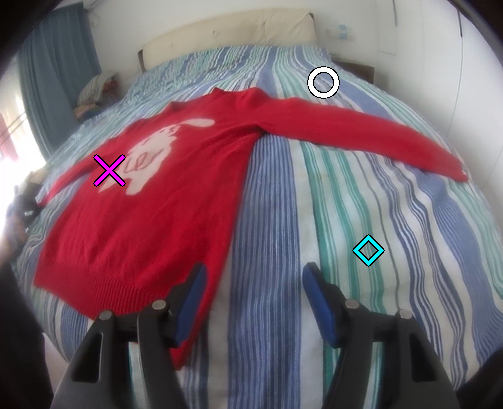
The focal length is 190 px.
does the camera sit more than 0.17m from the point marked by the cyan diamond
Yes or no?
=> No.
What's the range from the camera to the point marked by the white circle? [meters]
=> Roughly 0.375m.
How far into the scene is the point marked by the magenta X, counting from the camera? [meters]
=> Roughly 0.265m.
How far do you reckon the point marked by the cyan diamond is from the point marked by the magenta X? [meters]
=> Roughly 0.384m.
